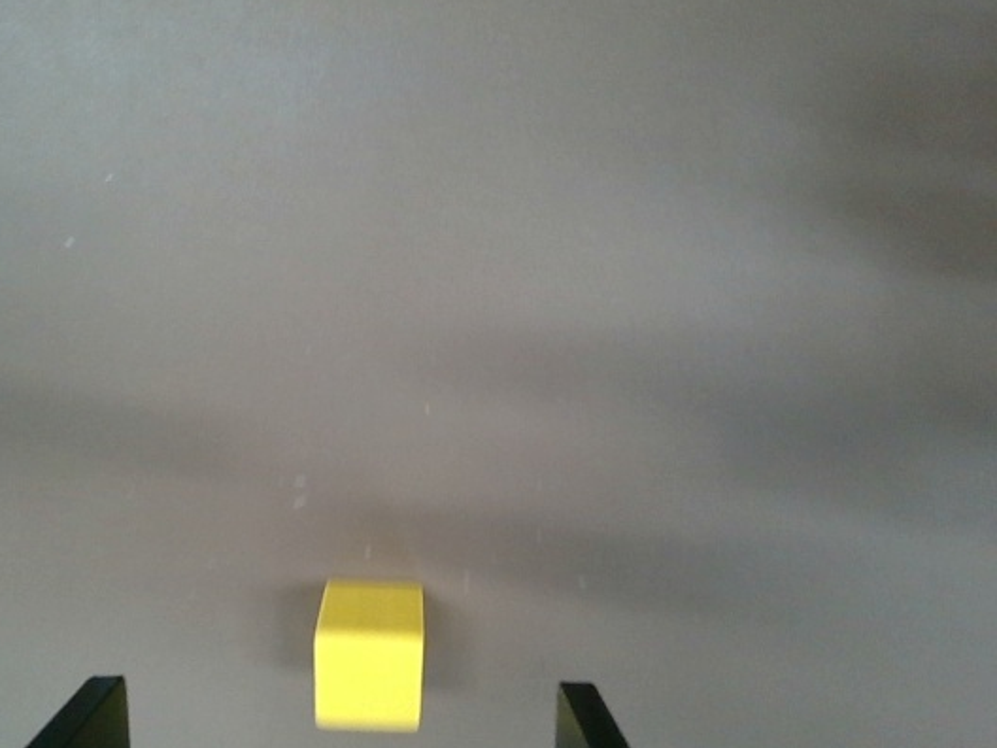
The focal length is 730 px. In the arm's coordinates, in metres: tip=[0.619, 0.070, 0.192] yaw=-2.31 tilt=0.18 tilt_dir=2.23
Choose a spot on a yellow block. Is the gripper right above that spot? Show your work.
Yellow block: pixel (369, 639)
Spot straight below the gripper: (382, 441)
Gap right in the image: about -0.006 m
Gap up in the image: about -0.081 m
Image right, in the arm's axes = (cos(yaw), sin(yaw)) = (cos(-2.31), sin(-2.31)) = (-0.674, -0.739)
Image up, in the arm's axes = (-sin(yaw), cos(yaw)) = (0.739, -0.674)
Move = gap right * image right + gap up * image up = -0.006 * (-0.674, -0.739) + (-0.081) * (0.739, -0.674) = (-0.056, 0.059) m
Goal = tip + move = (0.619, 0.070) + (-0.056, 0.059) = (0.563, 0.129) m
Length of the move = sqrt((-0.056)^2 + 0.059^2) = 0.081 m
Lined up (within 0.02 m)? 0.081 >= 0.02, so no
